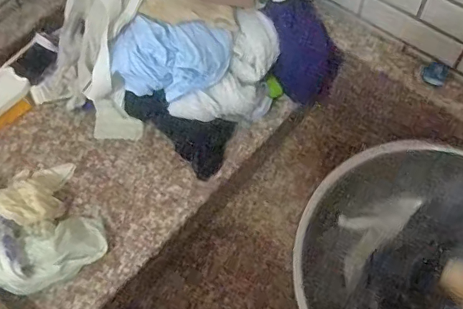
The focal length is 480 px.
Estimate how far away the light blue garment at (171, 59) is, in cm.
61.1
